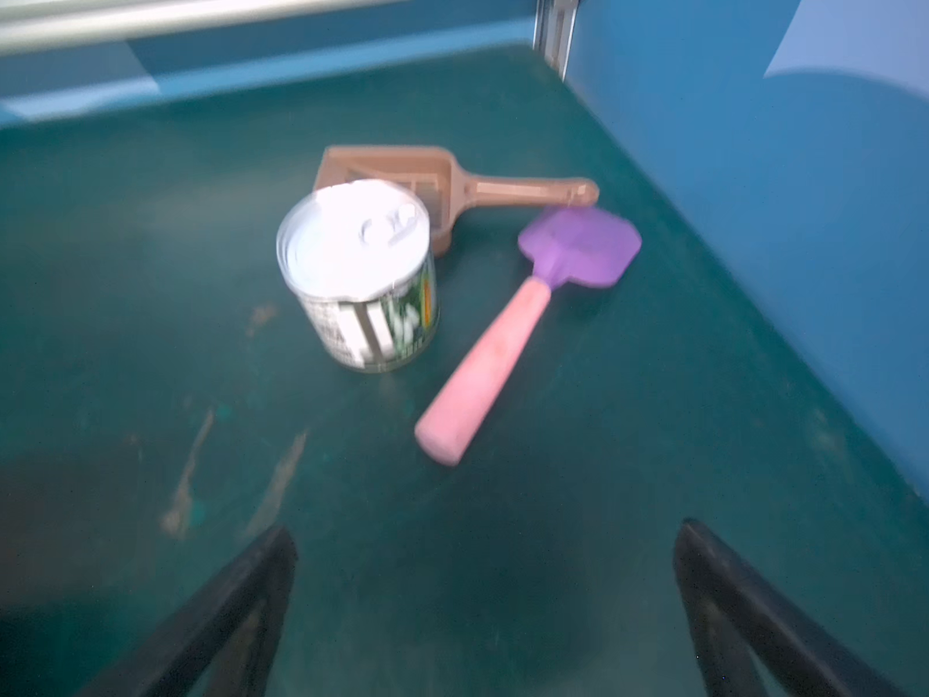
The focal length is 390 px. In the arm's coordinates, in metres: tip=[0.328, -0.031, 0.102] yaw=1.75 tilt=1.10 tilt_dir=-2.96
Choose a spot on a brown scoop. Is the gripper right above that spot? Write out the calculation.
Brown scoop: at (427, 170)
Where the gripper would land: (470, 592)
Offset right in the image ≈ -0.037 m
Offset up in the image ≈ 0.256 m
Image right, in the arm's axes = (cos(yaw), sin(yaw)) = (cos(1.75), sin(1.75)) = (-0.178, 0.984)
Image up, in the arm's axes = (-sin(yaw), cos(yaw)) = (-0.984, -0.178)
Move = offset right * image right + offset up * image up = -0.037 * (-0.178, 0.984) + 0.256 * (-0.984, -0.178) = (-0.245, -0.082) m
Target = tip + move = (0.328, -0.031) + (-0.245, -0.082) = (0.083, -0.113) m
Length of the move = sqrt((-0.245)^2 + (-0.082)^2) = 0.258 m
Lined up (within 0.02 m)? 0.258 >= 0.02, so no
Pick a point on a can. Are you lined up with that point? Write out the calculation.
Can: at (353, 236)
Where the gripper would land: (470, 592)
Offset right in the image ≈ -0.063 m
Offset up in the image ≈ 0.141 m
Image right, in the arm's axes = (cos(yaw), sin(yaw)) = (cos(1.75), sin(1.75)) = (-0.178, 0.984)
Image up, in the arm's axes = (-sin(yaw), cos(yaw)) = (-0.984, -0.178)
Move = offset right * image right + offset up * image up = -0.063 * (-0.178, 0.984) + 0.141 * (-0.984, -0.178) = (-0.128, -0.087) m
Target = tip + move = (0.328, -0.031) + (-0.128, -0.087) = (0.200, -0.118) m
Length of the move = sqrt((-0.128)^2 + (-0.087)^2) = 0.155 m
Lined up (within 0.02 m)? 0.155 >= 0.02, so no
